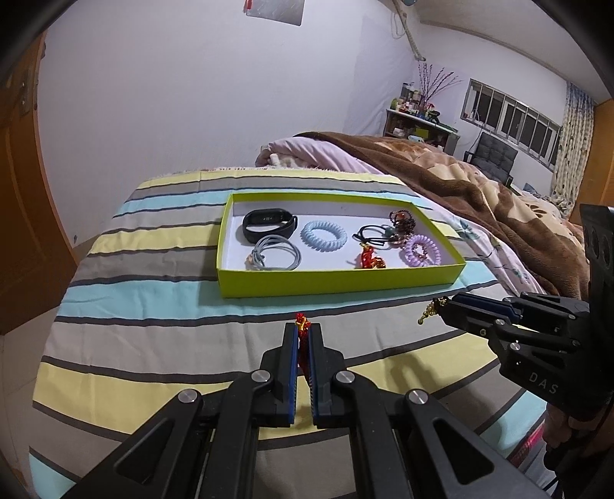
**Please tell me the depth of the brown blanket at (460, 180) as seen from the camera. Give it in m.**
0.632

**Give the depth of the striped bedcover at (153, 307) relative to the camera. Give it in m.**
0.182

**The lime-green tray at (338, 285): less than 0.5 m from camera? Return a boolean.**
true

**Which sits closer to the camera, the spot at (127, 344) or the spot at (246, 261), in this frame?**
spot at (127, 344)

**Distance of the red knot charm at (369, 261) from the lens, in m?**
0.247

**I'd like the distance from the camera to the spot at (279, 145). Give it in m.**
0.699

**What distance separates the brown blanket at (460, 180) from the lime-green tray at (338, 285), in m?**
0.721

